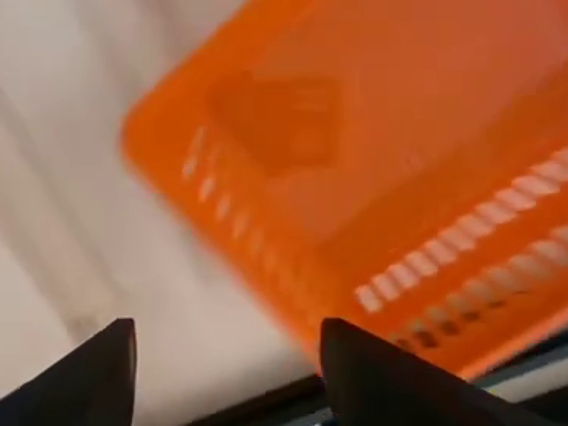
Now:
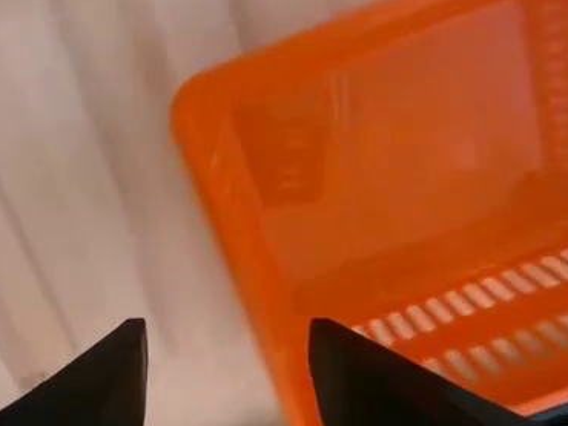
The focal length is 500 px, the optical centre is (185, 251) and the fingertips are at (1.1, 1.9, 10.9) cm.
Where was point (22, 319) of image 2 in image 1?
[62, 266]
